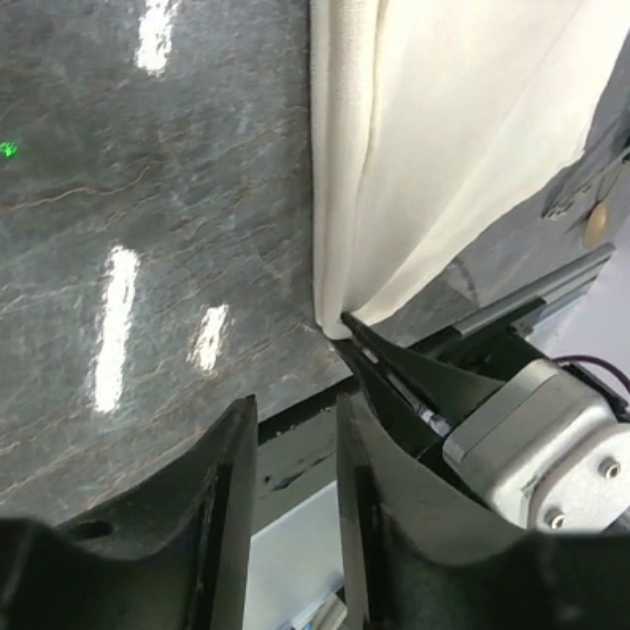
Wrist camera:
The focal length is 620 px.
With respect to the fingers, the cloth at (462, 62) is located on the right.
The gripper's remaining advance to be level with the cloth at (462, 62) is 16.4 cm.
